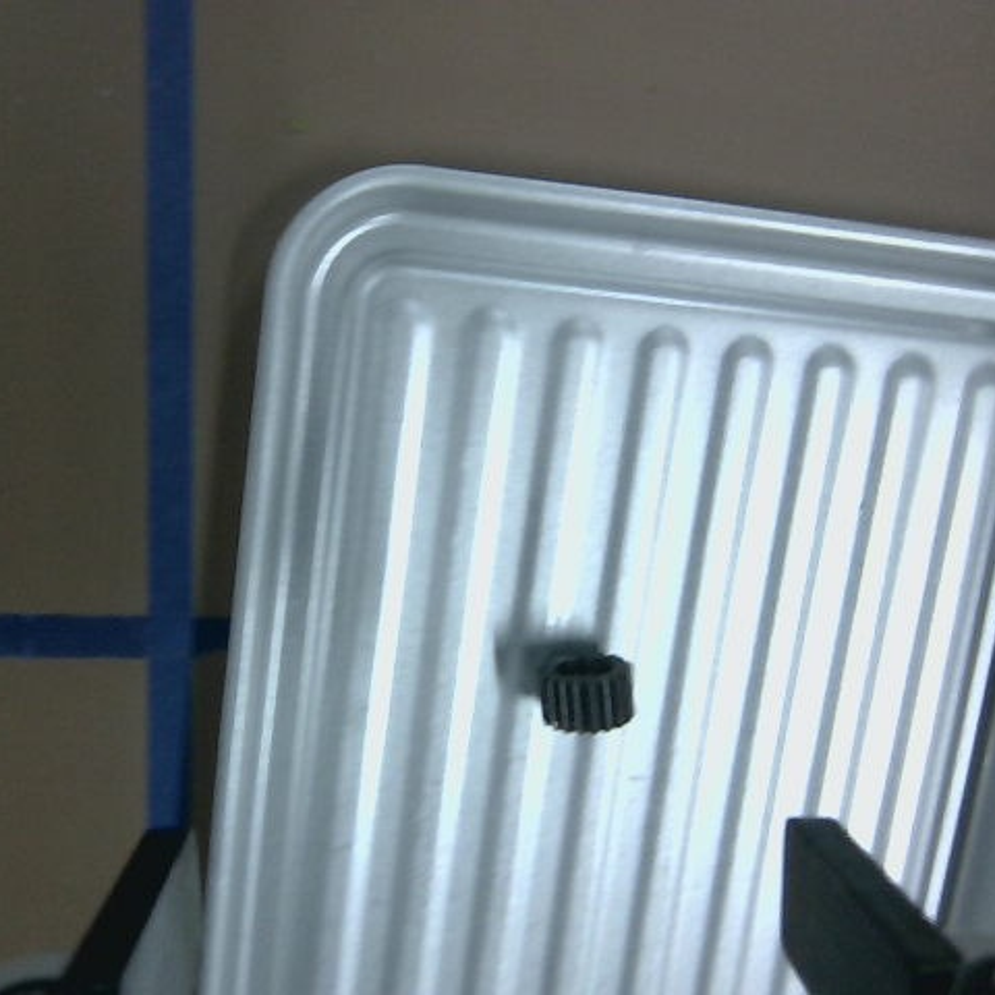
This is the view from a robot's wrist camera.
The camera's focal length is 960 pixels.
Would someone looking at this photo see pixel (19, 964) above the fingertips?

No.

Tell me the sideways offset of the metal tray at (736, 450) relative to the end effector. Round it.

About 0.07 meters right.

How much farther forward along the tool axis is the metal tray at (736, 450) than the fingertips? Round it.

0.08 meters or so.

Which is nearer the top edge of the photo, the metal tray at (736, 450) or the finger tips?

The metal tray at (736, 450) is closer to the top edge than the finger tips.

